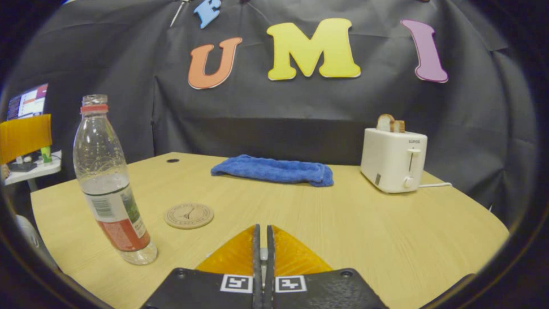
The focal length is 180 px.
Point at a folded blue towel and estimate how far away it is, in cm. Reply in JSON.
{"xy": [273, 170], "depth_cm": 52.5}
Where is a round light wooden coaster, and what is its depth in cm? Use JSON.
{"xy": [189, 215], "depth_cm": 28.2}
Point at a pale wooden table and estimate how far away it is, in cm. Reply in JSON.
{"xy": [355, 234], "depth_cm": 23.1}
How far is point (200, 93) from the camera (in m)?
0.777
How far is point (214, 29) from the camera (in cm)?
73.6
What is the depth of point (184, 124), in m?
0.832
